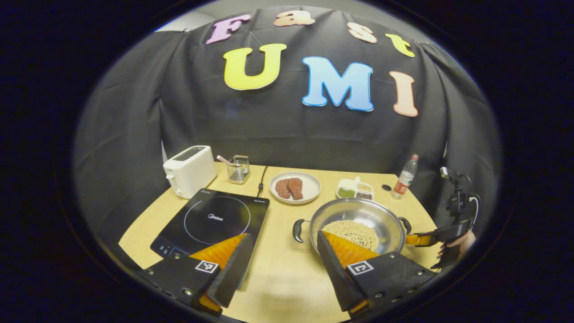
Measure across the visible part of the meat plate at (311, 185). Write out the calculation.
Actual size ~ 20.9 cm
Edges: (269, 187), (320, 187)
Apparent size = 320 - 269 = 51 px
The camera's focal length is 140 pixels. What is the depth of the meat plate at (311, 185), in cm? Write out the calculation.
Distance from the camera = focal length * actual size / apparent size = 140 * 20.9 / 51 = 57.4 cm
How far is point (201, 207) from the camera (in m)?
0.384
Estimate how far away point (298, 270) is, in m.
0.254
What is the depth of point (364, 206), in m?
0.387
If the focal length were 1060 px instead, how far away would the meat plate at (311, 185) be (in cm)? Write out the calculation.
Distance from the camera = focal length * actual size / apparent size = 1060 * 20.9 / 51 = 434.4 cm
